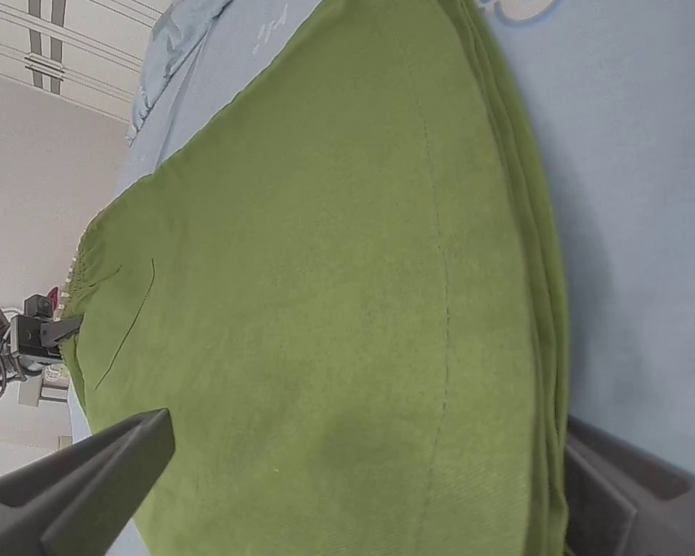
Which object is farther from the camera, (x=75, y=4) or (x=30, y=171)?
(x=30, y=171)

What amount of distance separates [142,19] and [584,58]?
1699mm

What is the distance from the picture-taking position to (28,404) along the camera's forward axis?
2.432 m

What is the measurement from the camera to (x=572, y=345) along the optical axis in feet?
0.244

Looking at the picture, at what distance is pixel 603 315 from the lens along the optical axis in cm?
7.0

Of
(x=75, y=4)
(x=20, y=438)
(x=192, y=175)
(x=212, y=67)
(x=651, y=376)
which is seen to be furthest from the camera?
(x=20, y=438)

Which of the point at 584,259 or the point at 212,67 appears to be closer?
the point at 584,259

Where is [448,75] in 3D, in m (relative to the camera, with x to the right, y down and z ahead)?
(0.031, -0.059, 0.098)

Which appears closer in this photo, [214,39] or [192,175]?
[192,175]

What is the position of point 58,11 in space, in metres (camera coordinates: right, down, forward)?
(-1.233, -1.103, 1.041)

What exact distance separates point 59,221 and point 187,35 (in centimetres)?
259.7

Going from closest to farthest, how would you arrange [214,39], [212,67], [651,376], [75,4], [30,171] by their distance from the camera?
[651,376], [212,67], [214,39], [75,4], [30,171]

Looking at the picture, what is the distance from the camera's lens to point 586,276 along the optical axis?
74mm

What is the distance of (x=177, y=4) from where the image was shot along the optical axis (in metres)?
0.586

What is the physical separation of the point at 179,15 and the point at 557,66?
2.566 ft

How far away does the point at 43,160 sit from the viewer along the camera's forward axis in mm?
2025

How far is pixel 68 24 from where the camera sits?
1.132m

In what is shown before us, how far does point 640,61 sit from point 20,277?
11.985 feet

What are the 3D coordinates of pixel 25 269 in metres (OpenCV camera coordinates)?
(-2.639, 0.002, 2.408)

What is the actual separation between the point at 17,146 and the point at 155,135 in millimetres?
2328

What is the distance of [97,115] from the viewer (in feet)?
6.693

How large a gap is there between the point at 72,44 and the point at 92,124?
0.894 m

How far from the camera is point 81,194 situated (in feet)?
7.594
